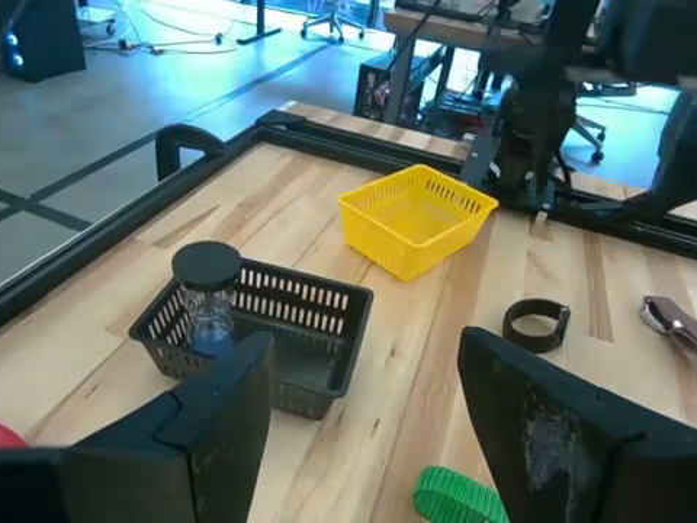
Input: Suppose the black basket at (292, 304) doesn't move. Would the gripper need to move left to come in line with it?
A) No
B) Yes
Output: B
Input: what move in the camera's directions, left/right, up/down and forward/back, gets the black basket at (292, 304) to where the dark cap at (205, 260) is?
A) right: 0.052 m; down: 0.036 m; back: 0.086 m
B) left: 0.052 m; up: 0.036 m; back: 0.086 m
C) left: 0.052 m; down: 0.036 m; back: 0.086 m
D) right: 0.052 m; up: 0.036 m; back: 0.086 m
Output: B
